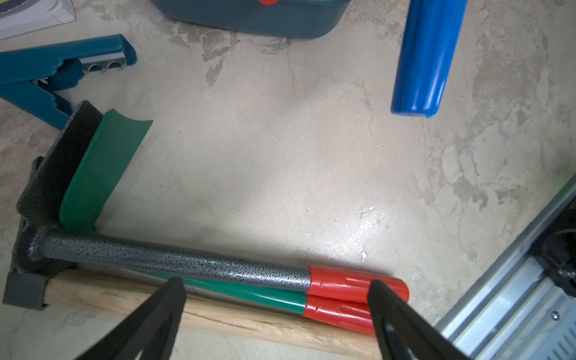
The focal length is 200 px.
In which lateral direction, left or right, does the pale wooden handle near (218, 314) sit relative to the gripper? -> left
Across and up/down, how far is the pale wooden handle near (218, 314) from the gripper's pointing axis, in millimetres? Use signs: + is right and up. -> [-59, -112]
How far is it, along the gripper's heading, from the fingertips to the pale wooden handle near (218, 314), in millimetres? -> 54
